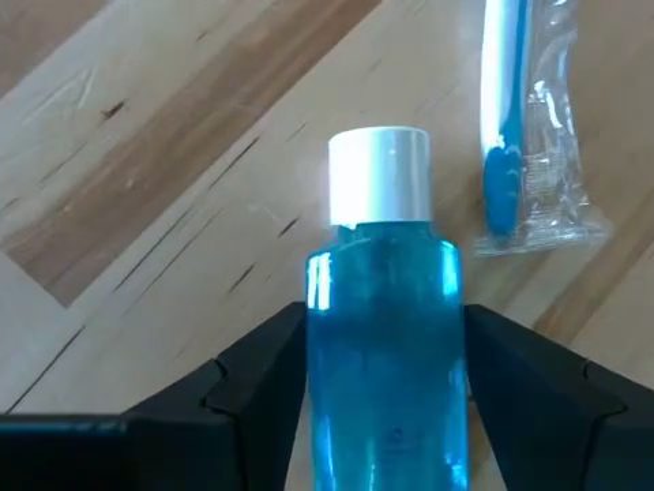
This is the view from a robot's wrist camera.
Estimate the distance that separates the surface at [408, 83] and the surface at [29, 471]. In centimetres, please. A rough figure will do. Write numbers in words. Answer: Ten centimetres.
Say whether the surface at [146, 374] sits closer to the lens than the surface at [29, 471] does. (Y/N) Answer: N.
So how far is the surface at [514, 306] from the surface at [248, 78]? In centimetres, please. A rough figure will do. Write numbers in words. Answer: Eight centimetres.
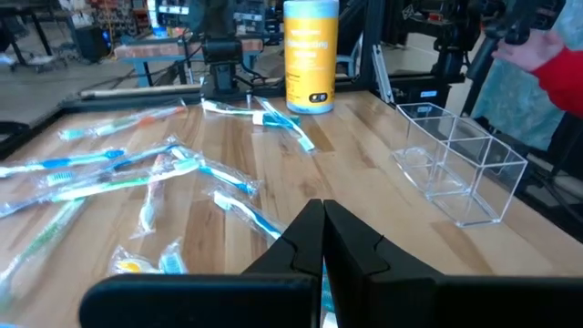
Estimate the distance that separates the surface at [58, 62] and the surface at [520, 209]. In centimetres, please. A rough figure will do. Write numbers in words. Answer: Five hundred sixty centimetres.
Say whether the surface at [45, 314] sits closer to the lens than the surface at [281, 129] does. (Y/N) Answer: Y.
So how far is the surface at [35, 142] from the surface at [45, 314]? In centimetres, please. A rough figure will do. Write numbers in words. Answer: Forty-four centimetres.
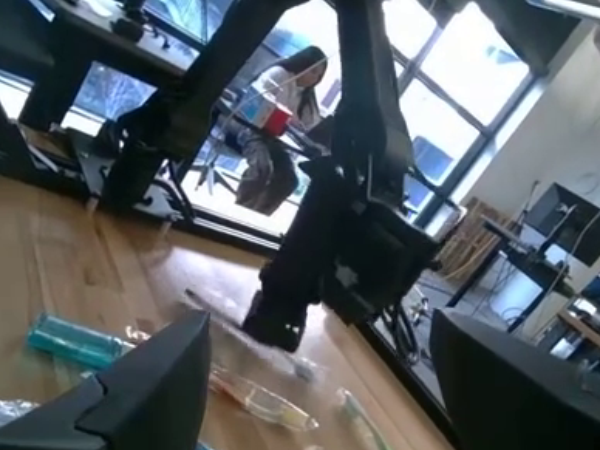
Estimate the distance that separates the surface at [223, 413] and the surface at [532, 22]. In centimetres, please. A rough figure will do. Write numbers in words. Answer: Five hundred twenty-four centimetres.
Say whether the surface at [223, 413] sits closer to the lens than the surface at [594, 96] does. (Y/N) Answer: Y.
So how far is the surface at [483, 87] from the surface at [296, 319]? In centimetres, please. A rough figure will do. Write numbers in words. Answer: Five hundred twelve centimetres.
